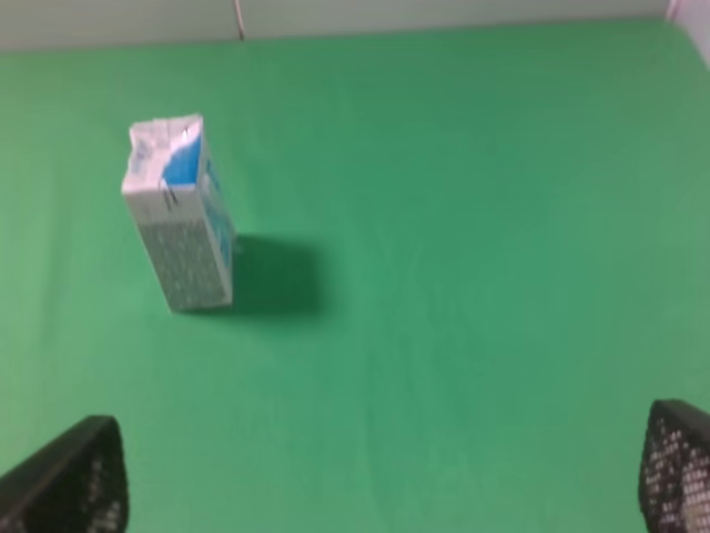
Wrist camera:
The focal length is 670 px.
Query: how far away is pixel <112, 111> from the camera in this shot
Measure in millimetres. Number only.
Result: 589
Query: Measure the straight-line distance from pixel <252, 278> to pixel <513, 388>. Measure in millimetres. Number only.
Result: 187
Query: How far off is pixel <163, 301> from whoever took this picture in millimetres? Number only.
Result: 448
Query: Find which of pixel <525, 70> and pixel <513, 388> lies farther from the camera.
Result: pixel <525, 70>
